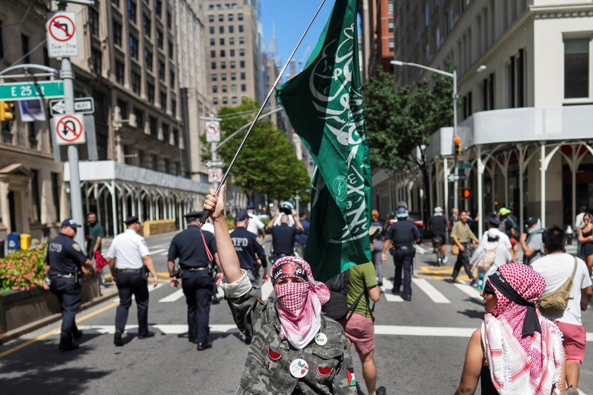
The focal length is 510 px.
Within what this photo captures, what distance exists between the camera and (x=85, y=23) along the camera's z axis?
4041cm

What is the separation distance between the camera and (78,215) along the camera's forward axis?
1109 centimetres

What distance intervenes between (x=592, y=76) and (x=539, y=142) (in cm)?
481

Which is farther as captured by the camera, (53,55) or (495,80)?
(495,80)

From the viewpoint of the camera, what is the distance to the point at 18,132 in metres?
31.0

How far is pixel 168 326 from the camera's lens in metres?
8.87

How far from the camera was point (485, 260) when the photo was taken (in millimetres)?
8883

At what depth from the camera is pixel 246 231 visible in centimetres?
814

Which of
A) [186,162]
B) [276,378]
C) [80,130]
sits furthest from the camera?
[186,162]

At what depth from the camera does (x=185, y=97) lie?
238ft

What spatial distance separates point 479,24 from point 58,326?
95.1 ft

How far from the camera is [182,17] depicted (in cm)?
7125

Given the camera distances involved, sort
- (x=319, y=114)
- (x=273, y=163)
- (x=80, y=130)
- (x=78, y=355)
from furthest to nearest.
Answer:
(x=273, y=163) → (x=80, y=130) → (x=78, y=355) → (x=319, y=114)

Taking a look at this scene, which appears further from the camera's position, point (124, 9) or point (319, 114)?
point (124, 9)

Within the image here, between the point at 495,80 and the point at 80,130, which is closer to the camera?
the point at 80,130

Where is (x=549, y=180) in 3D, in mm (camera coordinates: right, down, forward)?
(11187, -758, 22375)

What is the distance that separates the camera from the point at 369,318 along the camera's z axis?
528 cm

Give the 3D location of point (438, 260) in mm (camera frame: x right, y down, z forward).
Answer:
(4688, 2067, 16688)

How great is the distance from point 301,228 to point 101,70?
3949 cm

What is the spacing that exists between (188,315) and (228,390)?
2351 mm

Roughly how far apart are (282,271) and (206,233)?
217 inches

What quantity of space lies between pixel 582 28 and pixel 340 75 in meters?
22.3

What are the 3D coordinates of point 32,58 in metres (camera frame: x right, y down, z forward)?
(-16.92, -8.91, 32.41)
